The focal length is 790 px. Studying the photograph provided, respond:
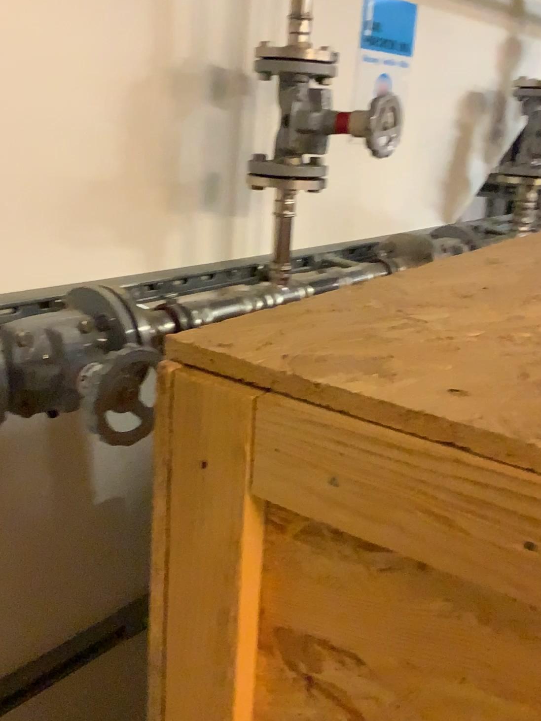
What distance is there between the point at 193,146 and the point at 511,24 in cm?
131

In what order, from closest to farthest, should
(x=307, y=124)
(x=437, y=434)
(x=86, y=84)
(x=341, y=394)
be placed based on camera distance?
(x=437, y=434) → (x=341, y=394) → (x=86, y=84) → (x=307, y=124)

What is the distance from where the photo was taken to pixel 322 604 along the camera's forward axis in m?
0.46

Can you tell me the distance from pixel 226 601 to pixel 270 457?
108mm

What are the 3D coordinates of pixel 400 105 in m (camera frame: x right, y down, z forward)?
(0.32, -0.64, 1.99)

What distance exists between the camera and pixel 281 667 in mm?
488

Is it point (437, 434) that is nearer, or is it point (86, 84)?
point (437, 434)

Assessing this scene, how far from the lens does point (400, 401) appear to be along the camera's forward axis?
0.39 metres

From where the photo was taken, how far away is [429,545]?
38cm

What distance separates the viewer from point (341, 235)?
1.86 meters

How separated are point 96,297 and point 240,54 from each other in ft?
2.06

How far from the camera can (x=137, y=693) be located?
1700mm

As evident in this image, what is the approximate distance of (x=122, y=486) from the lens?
4.86ft

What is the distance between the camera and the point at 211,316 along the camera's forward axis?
1307mm

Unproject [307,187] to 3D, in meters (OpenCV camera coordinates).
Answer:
(0.07, -0.31, 1.44)

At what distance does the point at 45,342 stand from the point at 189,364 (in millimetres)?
559

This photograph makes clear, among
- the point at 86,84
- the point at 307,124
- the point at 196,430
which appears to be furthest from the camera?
the point at 307,124

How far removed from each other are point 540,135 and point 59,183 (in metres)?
1.55

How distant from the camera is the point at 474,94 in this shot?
220 centimetres

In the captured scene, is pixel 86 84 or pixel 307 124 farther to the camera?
pixel 307 124

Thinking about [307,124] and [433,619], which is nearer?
[433,619]

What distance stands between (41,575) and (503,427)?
1.20 m

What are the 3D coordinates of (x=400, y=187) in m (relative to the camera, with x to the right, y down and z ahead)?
(0.33, -0.44, 2.03)
